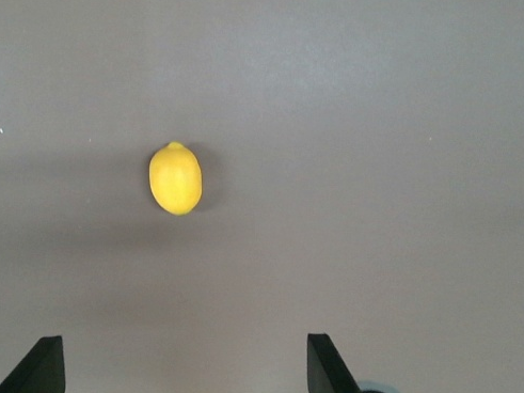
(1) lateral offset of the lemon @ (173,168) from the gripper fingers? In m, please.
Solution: left: 0.033 metres
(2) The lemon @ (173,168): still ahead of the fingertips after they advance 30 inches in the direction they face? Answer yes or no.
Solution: no
